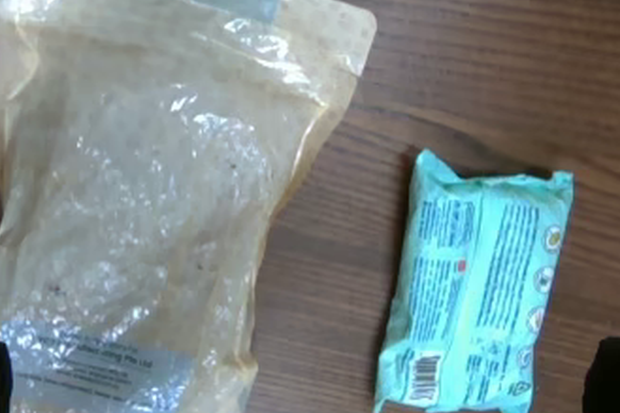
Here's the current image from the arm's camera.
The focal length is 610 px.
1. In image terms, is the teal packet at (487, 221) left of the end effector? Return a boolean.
False
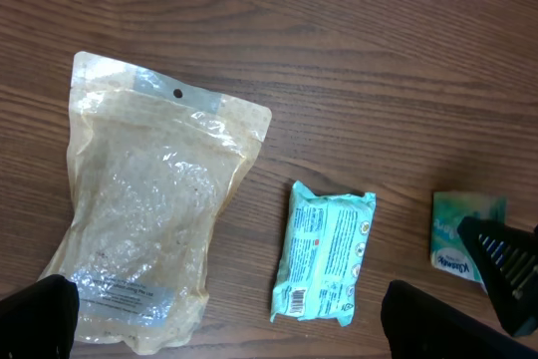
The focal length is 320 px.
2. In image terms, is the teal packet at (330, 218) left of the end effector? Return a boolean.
False
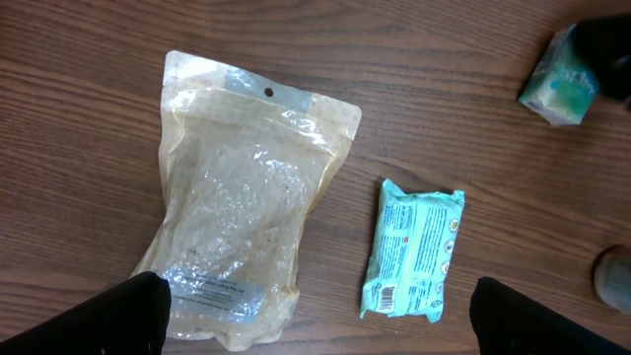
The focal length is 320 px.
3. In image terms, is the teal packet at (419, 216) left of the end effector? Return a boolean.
False
